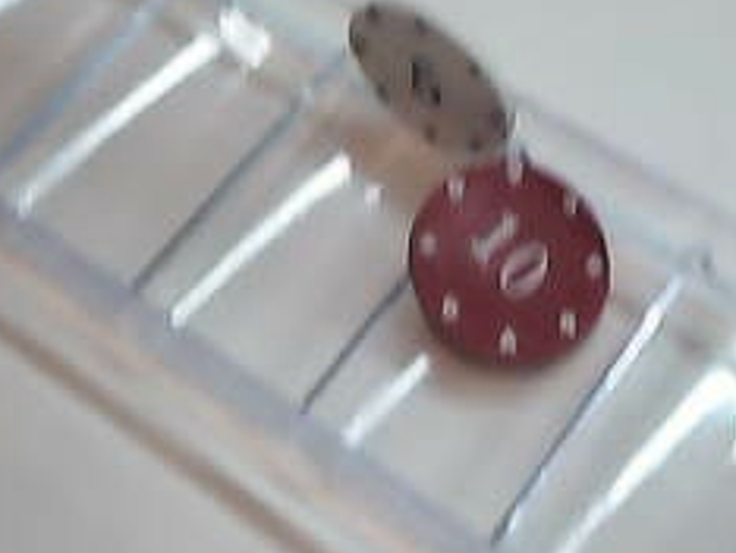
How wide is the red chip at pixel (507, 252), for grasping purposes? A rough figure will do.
4 centimetres
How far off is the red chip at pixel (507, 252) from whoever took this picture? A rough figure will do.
26 centimetres
